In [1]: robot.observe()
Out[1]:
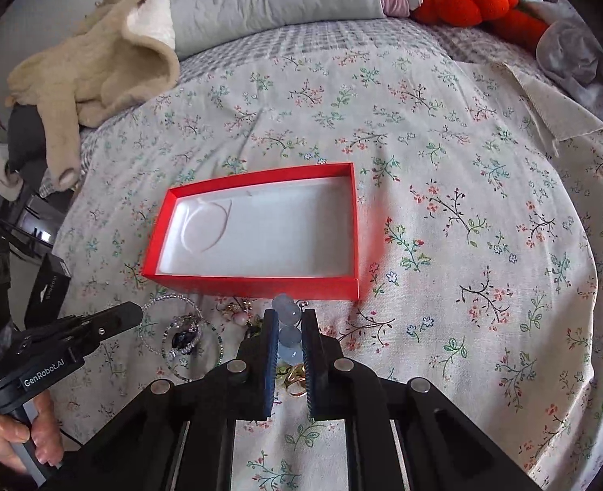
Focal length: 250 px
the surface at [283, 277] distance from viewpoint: 6 in
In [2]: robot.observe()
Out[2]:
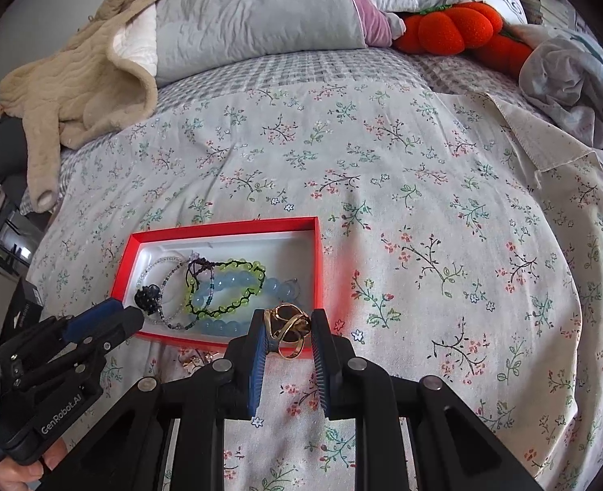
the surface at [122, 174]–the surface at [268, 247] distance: 18 in
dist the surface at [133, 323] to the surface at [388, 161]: 12 in
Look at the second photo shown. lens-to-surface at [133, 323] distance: 5 in
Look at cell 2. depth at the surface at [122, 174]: 17 in
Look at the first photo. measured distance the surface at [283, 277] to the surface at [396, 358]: 4 in
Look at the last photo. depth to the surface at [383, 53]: 18 in
